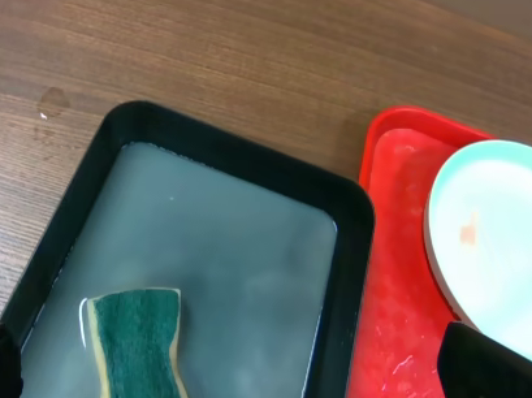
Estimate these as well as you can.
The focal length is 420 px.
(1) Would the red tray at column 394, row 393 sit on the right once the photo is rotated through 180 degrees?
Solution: no
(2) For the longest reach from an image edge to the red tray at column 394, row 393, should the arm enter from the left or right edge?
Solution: left
